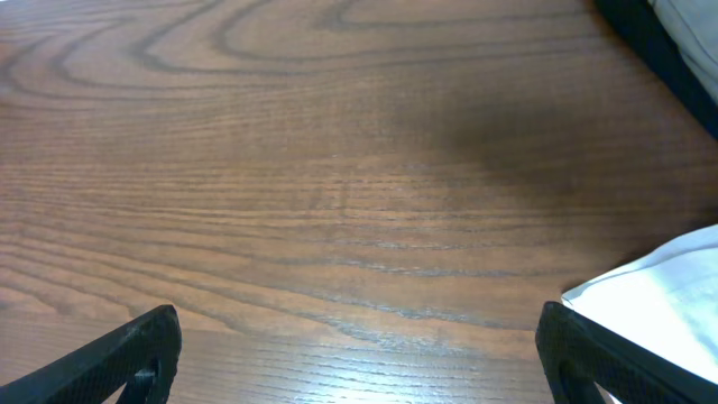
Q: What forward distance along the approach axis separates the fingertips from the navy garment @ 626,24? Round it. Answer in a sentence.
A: The gripper's remaining advance to be level with the navy garment @ 626,24 is 18 centimeters.
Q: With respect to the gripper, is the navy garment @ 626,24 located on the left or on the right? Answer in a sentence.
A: With the gripper as reference, the navy garment @ 626,24 sits to the right.
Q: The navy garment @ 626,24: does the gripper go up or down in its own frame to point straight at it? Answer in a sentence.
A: To aim directly at the navy garment @ 626,24, the end effector must shift, in its own frame, up.
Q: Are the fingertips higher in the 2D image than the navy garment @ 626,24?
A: No.
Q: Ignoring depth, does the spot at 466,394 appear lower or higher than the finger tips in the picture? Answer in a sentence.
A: The spot at 466,394 is lower in the picture.
